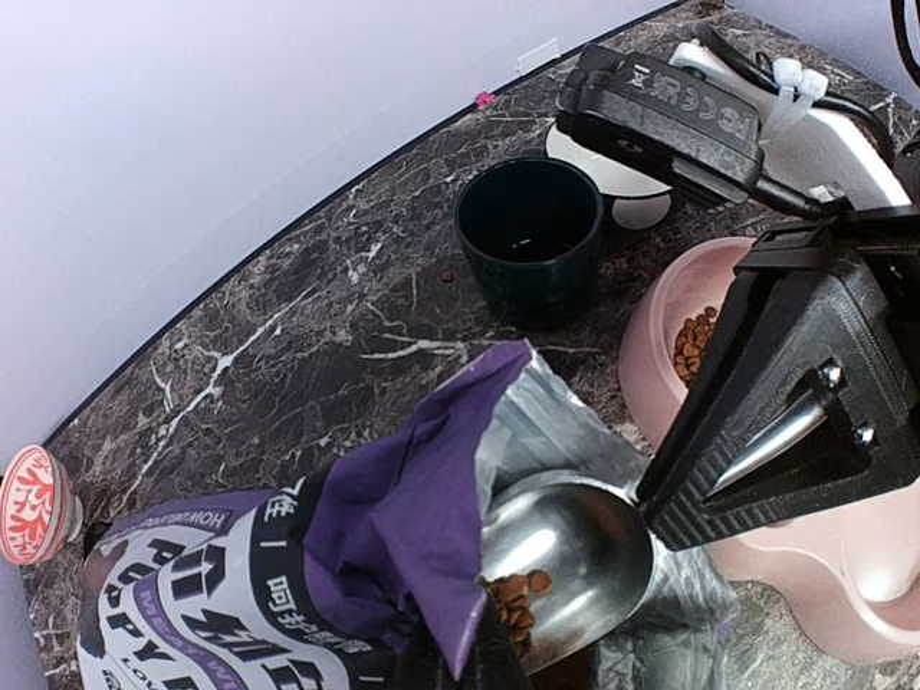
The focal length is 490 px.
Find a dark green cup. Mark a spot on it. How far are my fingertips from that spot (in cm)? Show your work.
Where the fingertips would meet: at (460, 608), depth ≈ 9.2 cm
Dark green cup: at (528, 214), depth ≈ 33.1 cm
Ahead = object depth - fingertip depth = 33.1 - 9.2 = 23.9 cm
Right of the fingertips ≈ 5.3 cm
Down from the fingertips ≈ -14.5 cm
Straight-line distance = √(ahead² + right² + down²) = √(23.9² + 5.3² + (-14.5)²) = 28.5 cm
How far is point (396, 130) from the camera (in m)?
0.469
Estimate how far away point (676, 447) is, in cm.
12.5
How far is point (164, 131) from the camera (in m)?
0.335
